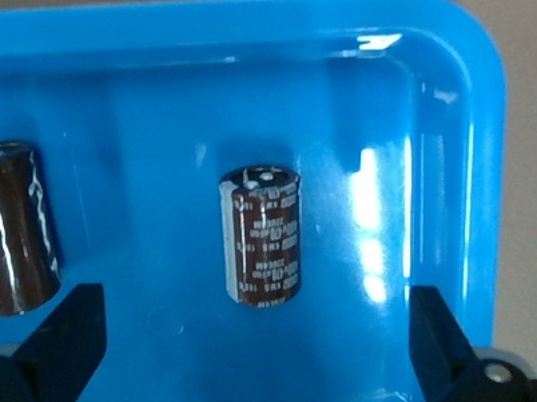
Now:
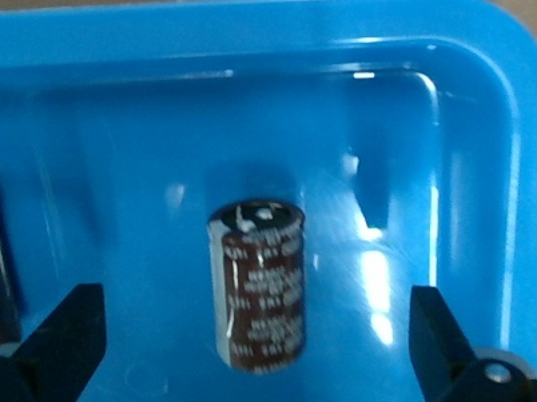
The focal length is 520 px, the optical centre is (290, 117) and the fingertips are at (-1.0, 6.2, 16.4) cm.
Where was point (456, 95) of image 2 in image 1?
[424, 78]
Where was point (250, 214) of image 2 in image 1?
[255, 176]
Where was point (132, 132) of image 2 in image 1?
[154, 107]
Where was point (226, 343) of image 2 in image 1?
[234, 282]
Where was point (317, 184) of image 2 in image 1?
[310, 152]
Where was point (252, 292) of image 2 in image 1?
[256, 237]
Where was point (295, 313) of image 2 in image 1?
[292, 257]
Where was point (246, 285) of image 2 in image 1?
[251, 232]
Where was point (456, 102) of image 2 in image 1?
[423, 83]
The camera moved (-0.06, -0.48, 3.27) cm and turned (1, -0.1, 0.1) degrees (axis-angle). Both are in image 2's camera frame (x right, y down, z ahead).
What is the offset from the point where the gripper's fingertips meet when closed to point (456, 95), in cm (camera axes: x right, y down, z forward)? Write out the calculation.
In image 1: (424, 78)
Lens distortion: small
Without the rotation = (424, 78) rotated by (-1, 0.1, -0.1) degrees = (425, 87)
Shift in x = 425 - 456 = -31 px
Pixels from centre = 425 - 290 = 135 px
Depth = (focal length * move right - pixels from centre * move ahead) / shift = (520 * (-0.06) - 135 * 3.27) / (-31) = (-31.2 - 441.45) / (-31) = -472.65 / (-31) = 15.2 cm
Right of the camera = (x - centre x) * depth / focal length = (456 - 290) * 15.2 / 520 = 4.9 cm
Down from the camera = (y - centre y) * depth / focal length = (95 - 117) * 15.2 / 520 = -0.6 cm
Offset = (right, down, depth) - fingertips = (4.9, -0.6, 15.2) - (-1.0, 6.2, 16.4) = (5.9, -6.8, -1.2) cm
Between the fingers? no
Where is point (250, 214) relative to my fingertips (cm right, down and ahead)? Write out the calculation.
In image 1: (255, 176)
Lens distortion: small
Without the rotation = (255, 176) rotated by (-1, 0.1, -0.1) degrees = (256, 185)
Shift in y = 185 - 214 = -29 px
Pixels from centre = 185 - 117 = 68 px
Depth = (focal length * move down - pixels from centre * move ahead) / shift = (520 * (-0.48) - 68 * 3.27) / (-29) = (-249.6 - 222.36) / (-29) = -471.96 / (-29) = 16.3 cm
Right of the camera = (x - centre x) * depth / focal length = (250 - 290) * 16.3 / 520 = -1.3 cm
Down from the camera = (y - centre y) * depth / focal length = (214 - 117) * 16.3 / 520 = 3.0 cm
Offset = (right, down, depth) - fingertips = (-1.3, 3.0, 16.3) - (-1.0, 6.2, 16.4) = (-0.3, -3.2, -0.1) cm
Between the fingers? no
